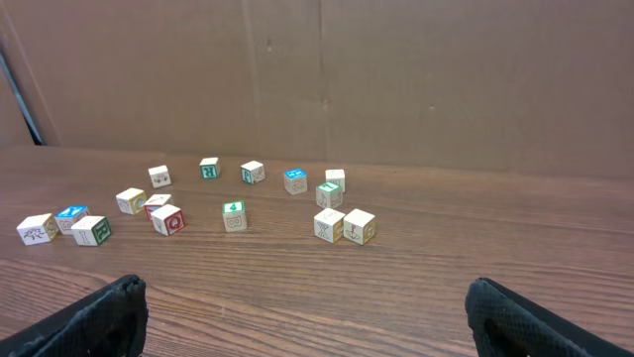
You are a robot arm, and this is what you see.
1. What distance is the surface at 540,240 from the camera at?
39 centimetres
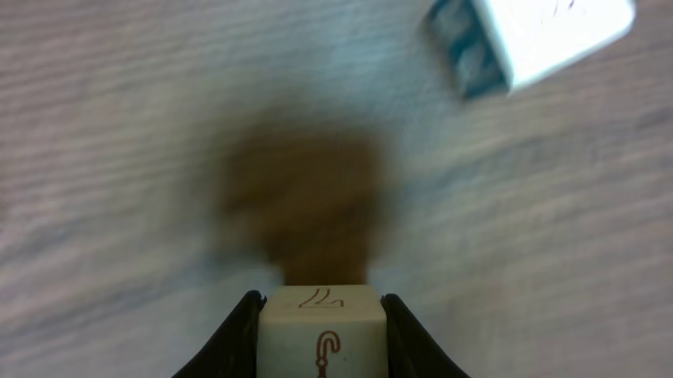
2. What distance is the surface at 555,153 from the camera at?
11 centimetres
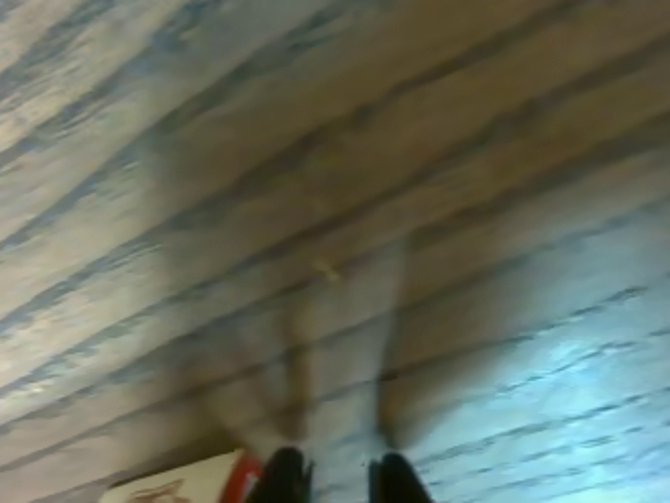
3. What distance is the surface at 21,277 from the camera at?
10 centimetres
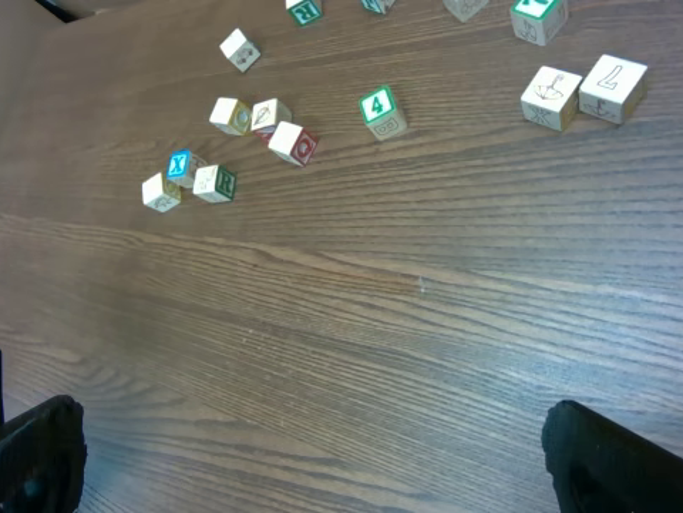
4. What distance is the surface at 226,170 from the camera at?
49 centimetres
